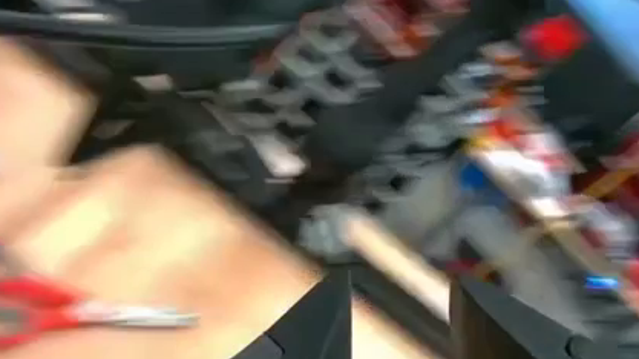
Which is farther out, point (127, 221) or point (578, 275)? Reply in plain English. Point (578, 275), it's more distant.
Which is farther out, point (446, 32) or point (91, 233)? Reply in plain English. Point (446, 32), it's more distant.
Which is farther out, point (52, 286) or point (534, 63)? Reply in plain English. Point (534, 63), it's more distant.
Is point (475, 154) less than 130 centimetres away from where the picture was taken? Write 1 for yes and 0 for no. 0
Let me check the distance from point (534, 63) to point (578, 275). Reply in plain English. Around 266.9 centimetres.
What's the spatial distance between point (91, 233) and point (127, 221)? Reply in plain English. Straight line: 4.0 centimetres.
